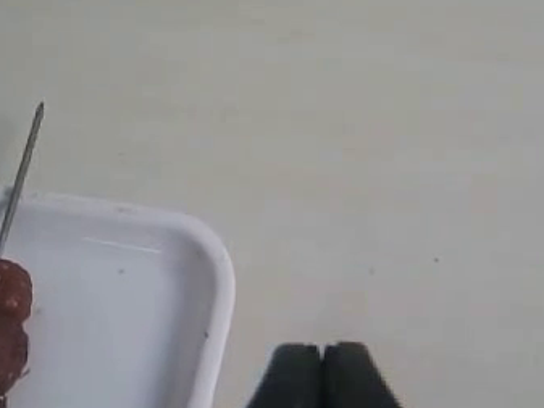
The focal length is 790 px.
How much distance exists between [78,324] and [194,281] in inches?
1.53

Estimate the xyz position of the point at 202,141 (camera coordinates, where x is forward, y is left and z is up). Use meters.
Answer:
(0.297, 0.026, 0.024)

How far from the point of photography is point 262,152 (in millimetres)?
294

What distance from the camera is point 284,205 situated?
281 millimetres

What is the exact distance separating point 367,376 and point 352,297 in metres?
0.159

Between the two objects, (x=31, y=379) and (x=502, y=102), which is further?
(x=502, y=102)

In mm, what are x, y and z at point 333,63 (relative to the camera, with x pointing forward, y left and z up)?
(315, -24, 56)

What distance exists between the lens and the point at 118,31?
32.7 cm

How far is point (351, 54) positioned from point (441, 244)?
0.300ft

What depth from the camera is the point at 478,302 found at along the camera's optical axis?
259 mm

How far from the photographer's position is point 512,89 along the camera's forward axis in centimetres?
30.6

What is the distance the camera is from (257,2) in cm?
33.4

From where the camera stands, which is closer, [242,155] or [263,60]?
[242,155]

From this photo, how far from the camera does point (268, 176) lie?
0.288m

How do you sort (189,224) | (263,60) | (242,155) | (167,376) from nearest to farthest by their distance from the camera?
1. (167,376)
2. (189,224)
3. (242,155)
4. (263,60)

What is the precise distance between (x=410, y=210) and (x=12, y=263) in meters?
0.134

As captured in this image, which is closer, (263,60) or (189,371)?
(189,371)

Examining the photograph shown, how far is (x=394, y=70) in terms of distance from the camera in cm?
31.2

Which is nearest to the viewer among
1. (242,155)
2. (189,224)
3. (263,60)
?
(189,224)

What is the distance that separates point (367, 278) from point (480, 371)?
0.047 meters

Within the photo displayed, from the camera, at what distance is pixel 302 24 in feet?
1.072

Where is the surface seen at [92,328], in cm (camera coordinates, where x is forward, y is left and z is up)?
(26.0, 5.7, -4.0)
